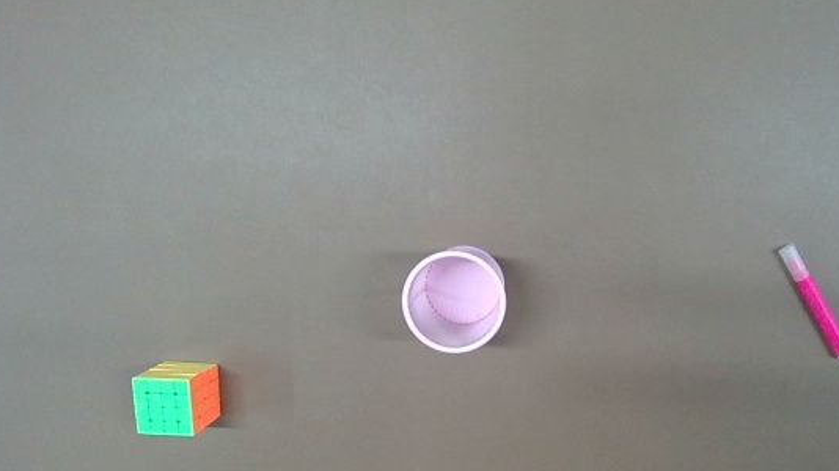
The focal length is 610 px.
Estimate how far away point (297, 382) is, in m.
0.654
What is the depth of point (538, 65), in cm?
57.8
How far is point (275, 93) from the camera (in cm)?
59.7
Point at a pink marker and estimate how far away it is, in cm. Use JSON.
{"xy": [808, 288], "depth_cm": 59.5}
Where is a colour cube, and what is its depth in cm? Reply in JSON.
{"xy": [176, 394], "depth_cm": 60.1}
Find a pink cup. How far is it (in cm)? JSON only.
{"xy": [453, 292], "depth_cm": 62.0}
